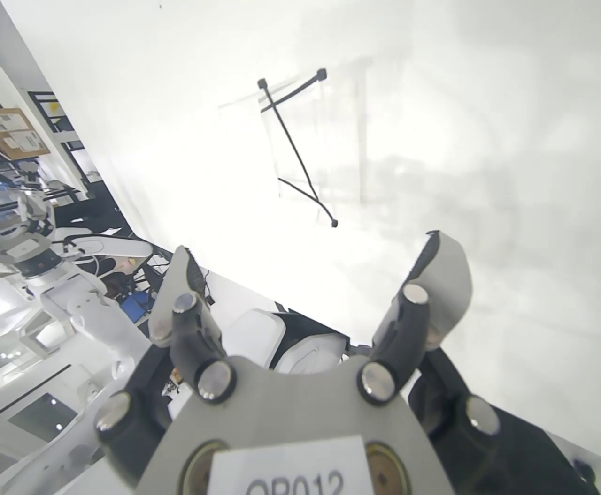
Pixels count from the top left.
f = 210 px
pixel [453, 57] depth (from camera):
105 millimetres
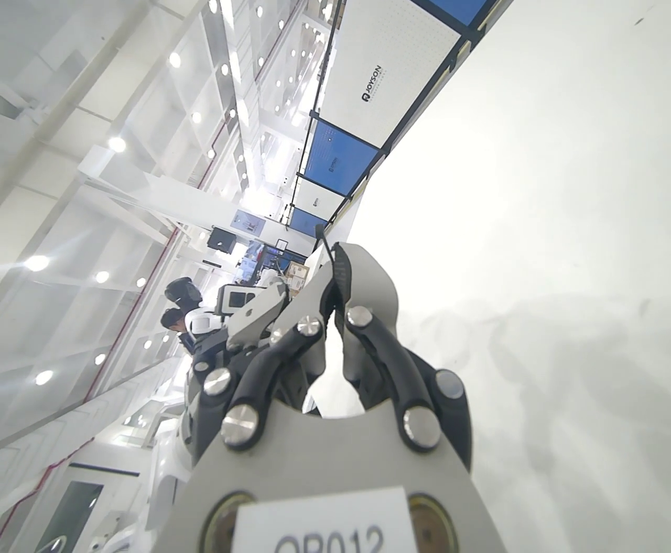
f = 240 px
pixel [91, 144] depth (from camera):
2724 millimetres
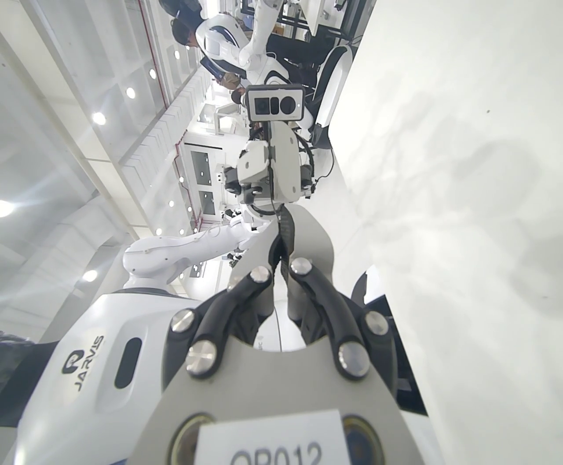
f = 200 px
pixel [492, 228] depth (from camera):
150 millimetres
